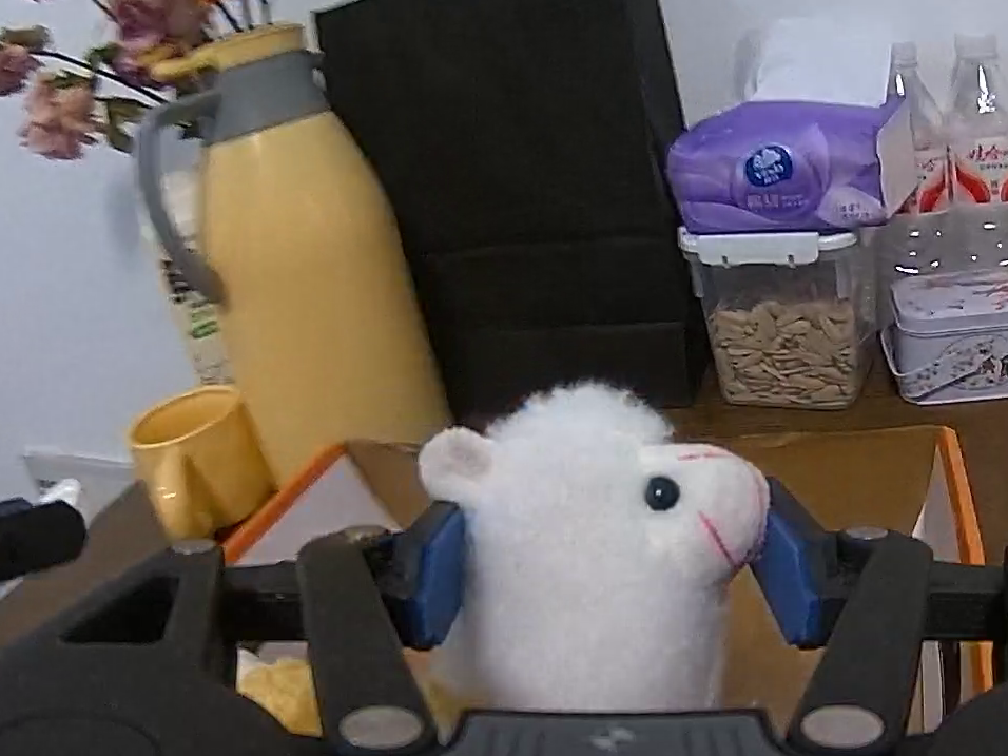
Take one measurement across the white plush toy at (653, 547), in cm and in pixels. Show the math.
Actual size ≈ 4.4 cm
Endpoints: (469, 547), (756, 547)
Size in pixels = 756 − 469 = 287 px
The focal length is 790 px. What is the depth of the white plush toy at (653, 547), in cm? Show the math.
Depth = focal length × actual size / size in pixels = 790 × 4.4 / 287 = 12.1 cm
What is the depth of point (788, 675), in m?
0.30
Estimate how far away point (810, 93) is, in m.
0.47
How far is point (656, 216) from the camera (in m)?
0.51
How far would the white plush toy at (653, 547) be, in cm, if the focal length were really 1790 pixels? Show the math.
Depth = focal length × actual size / size in pixels = 1790 × 4.4 / 287 = 27.4 cm
